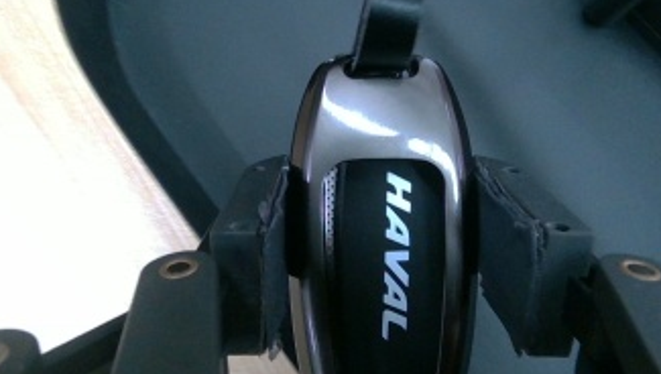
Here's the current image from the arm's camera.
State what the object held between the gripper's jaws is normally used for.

Locking and unlocking a car

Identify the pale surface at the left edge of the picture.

It is a light wood-look tabletop.

Judge whether the glossy key fob near <379, 236> lies more than 200 millimetres away from the camera.

No.

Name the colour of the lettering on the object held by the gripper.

White

